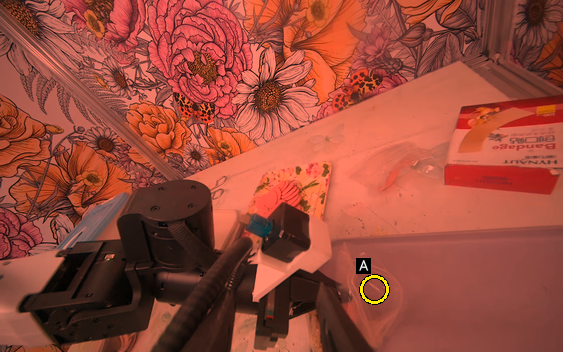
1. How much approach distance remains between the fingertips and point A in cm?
roughly 12.2 cm
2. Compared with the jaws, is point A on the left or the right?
right
